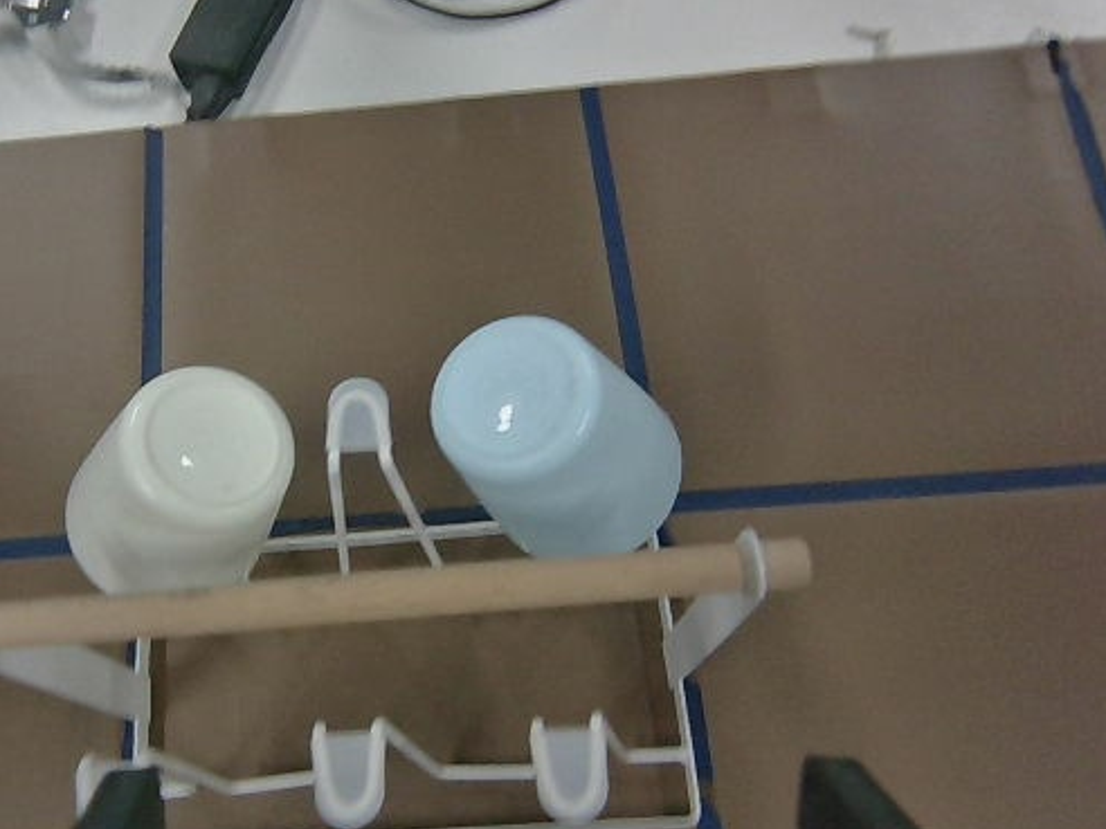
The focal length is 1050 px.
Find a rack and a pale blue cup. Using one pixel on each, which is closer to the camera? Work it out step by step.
Rack: pixel (30, 643), depth ≈ 29.8 cm
Pale blue cup: pixel (560, 443), depth ≈ 34.2 cm
Comparison: 29.8 < 34.2
Answer: rack
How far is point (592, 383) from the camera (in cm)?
34.2
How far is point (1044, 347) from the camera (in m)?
0.484
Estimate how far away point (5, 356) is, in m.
0.532
